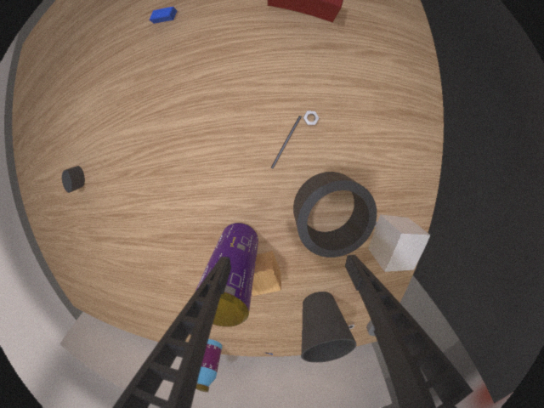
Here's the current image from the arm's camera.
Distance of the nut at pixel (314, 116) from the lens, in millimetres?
204mm
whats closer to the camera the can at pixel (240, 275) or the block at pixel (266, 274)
the can
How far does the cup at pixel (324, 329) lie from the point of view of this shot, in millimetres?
224mm
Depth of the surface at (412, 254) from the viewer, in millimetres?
210mm
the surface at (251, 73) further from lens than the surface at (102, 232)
no
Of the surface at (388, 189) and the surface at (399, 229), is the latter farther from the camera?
no
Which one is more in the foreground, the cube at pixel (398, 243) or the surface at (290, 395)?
the cube at pixel (398, 243)
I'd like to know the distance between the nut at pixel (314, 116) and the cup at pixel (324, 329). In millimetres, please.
284mm
